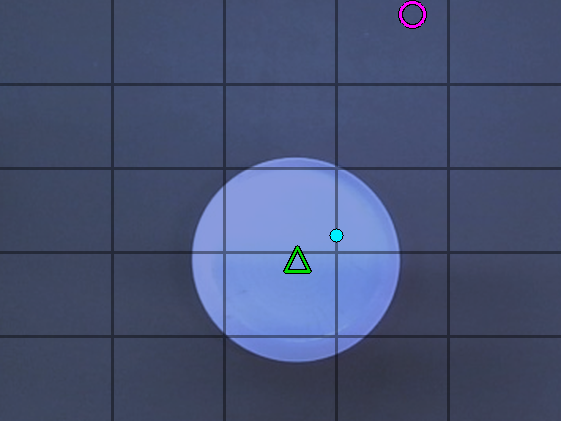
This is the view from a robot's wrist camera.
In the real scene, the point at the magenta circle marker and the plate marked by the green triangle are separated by 24 cm, point to point.
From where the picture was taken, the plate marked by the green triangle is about 55 cm away.
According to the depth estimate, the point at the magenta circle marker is 53 cm from the camera.
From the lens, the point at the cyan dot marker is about 55 cm away.
